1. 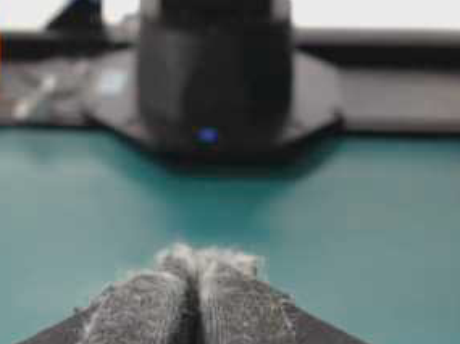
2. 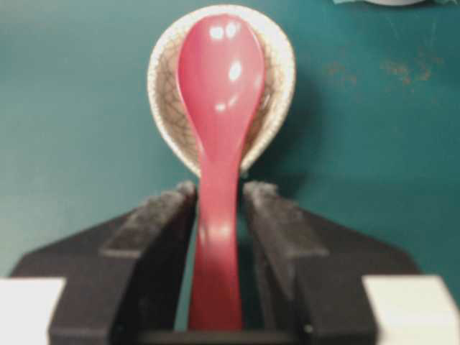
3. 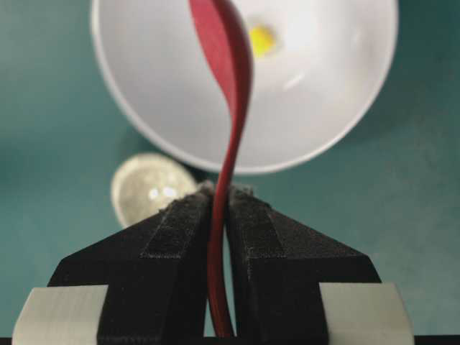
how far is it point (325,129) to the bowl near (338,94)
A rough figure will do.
2 cm.

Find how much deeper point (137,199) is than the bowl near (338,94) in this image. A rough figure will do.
6 cm.

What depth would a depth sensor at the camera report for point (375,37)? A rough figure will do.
24 cm.

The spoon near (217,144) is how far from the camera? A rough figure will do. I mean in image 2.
19 cm.

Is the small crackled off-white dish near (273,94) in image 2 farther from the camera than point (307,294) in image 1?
No.

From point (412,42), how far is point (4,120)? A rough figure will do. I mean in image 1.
41 cm.

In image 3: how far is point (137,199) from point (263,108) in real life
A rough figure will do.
11 cm.

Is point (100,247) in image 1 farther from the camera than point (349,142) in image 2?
Yes.

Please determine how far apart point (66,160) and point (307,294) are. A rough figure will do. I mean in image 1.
25 cm.

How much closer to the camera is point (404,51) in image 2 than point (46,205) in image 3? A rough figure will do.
12 cm.

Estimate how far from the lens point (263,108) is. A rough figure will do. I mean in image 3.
31 cm.

